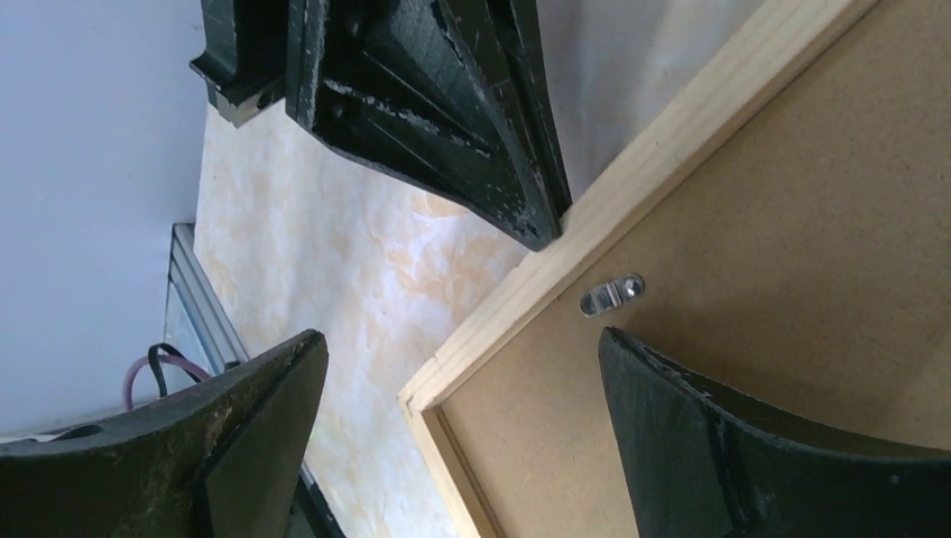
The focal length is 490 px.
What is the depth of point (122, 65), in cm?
43.1
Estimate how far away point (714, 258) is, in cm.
12.9
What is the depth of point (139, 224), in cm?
52.3
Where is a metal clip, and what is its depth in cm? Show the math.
Location: (611, 295)
Endpoints: (580, 307), (642, 281)
Span in pixels = sqrt((642 - 580)^2 + (307 - 281)^2) = 67 px
Real span ≈ 2.2 cm
Distance = focal length * real span / span in pixels = 490 * 2.2 / 67 = 16.1 cm
